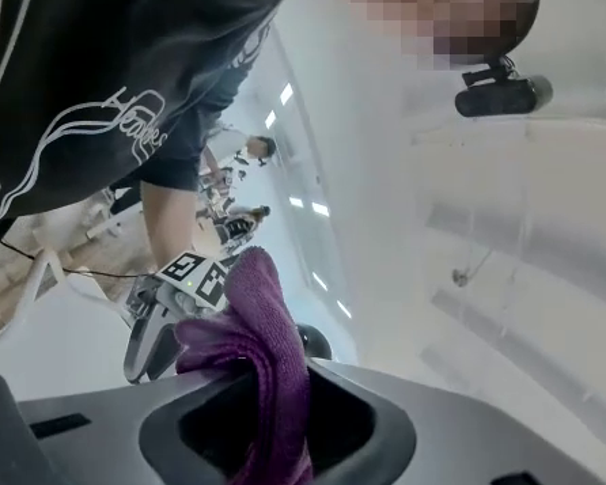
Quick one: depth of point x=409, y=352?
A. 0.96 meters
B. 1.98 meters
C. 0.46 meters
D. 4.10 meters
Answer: D
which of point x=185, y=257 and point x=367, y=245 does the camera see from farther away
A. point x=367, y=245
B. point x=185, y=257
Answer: A
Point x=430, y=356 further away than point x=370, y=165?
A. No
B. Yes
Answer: B
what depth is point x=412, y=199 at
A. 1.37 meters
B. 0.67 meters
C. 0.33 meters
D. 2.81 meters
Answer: D
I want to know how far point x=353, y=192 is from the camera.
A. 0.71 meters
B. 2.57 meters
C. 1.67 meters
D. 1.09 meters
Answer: B
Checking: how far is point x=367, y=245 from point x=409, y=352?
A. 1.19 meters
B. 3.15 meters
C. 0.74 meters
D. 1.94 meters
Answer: B
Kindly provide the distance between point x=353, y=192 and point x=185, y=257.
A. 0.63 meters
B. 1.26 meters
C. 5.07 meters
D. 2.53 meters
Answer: D
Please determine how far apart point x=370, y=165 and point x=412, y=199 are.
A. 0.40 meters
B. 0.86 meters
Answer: B
